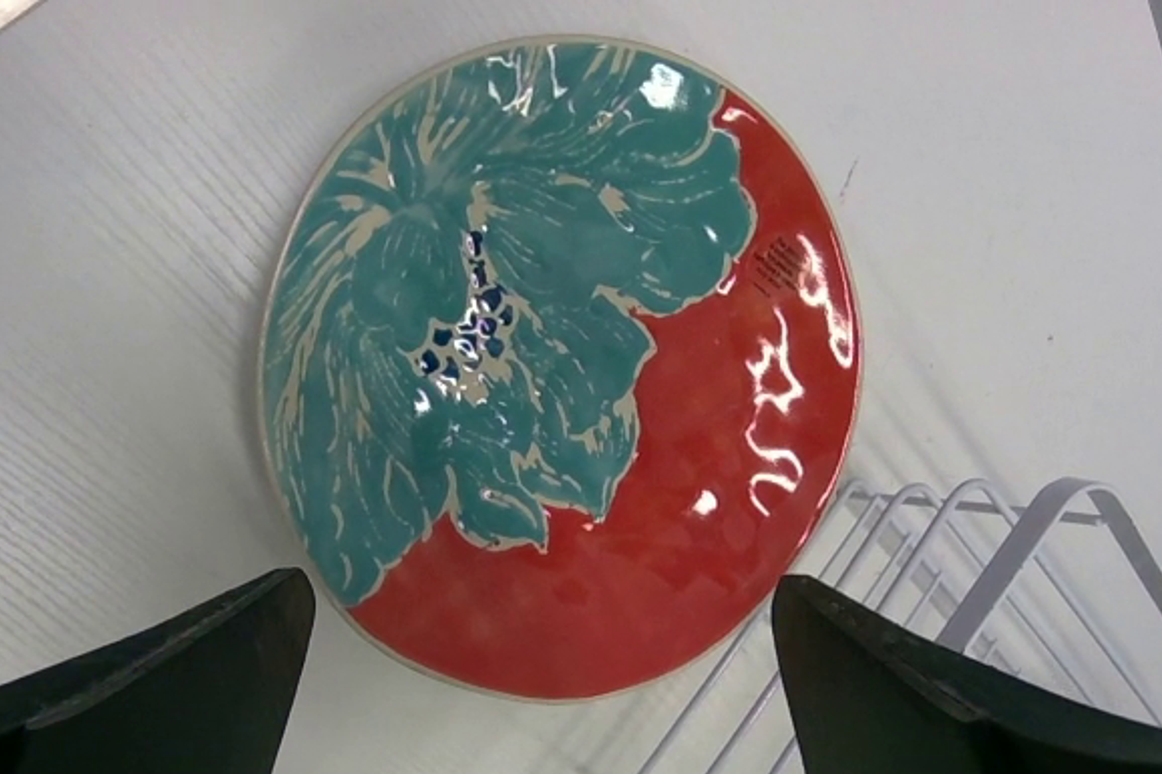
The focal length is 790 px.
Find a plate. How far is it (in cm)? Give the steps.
Pixel: (559, 372)
Endpoints: (479, 688), (639, 46)
Size in the image = √((639 - 479)² + (688 - 46)²) = 662 px
Physical size ≈ 20.8 cm
Distance from the camera = focal length × physical size / size in the image = 790 × 20.8 / 662 = 24.8 cm
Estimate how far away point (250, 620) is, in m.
0.122
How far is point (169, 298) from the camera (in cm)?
22.1
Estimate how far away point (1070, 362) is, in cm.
38.4
